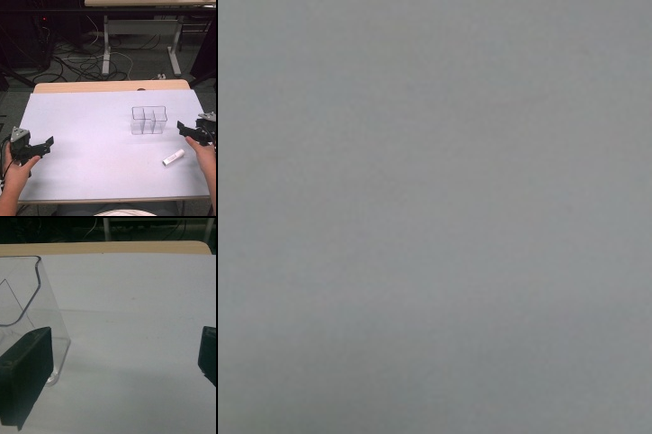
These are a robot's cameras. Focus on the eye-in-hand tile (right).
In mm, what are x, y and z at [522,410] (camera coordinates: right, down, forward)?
(29, 64, 182)

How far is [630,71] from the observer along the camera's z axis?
1.098 ft

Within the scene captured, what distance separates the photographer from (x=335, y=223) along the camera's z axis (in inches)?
8.69

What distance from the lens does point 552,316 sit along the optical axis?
209mm

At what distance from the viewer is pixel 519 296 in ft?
0.695

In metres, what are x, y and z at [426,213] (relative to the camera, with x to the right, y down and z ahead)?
(-0.004, -0.002, 0.232)

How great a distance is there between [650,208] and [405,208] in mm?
115

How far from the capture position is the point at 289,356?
0.180m

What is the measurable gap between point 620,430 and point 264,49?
0.249m

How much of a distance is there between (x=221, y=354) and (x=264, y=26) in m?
0.203

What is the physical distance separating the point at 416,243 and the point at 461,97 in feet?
0.344

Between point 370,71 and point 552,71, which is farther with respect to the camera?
point 552,71

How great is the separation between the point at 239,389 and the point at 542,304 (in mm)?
113

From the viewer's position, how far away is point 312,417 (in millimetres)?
168

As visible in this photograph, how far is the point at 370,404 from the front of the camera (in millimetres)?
174

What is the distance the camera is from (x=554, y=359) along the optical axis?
19.6cm

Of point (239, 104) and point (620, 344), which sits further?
point (239, 104)

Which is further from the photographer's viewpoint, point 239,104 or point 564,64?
point 564,64

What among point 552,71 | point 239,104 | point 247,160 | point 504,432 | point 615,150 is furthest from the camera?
point 552,71

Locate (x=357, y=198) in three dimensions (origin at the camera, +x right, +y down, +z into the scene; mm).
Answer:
(-33, -8, 232)

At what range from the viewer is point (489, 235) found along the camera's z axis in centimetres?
23.0

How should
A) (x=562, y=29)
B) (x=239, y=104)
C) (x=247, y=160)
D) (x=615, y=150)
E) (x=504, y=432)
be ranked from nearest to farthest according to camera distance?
(x=504, y=432)
(x=247, y=160)
(x=239, y=104)
(x=615, y=150)
(x=562, y=29)

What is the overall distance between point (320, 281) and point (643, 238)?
0.141 meters
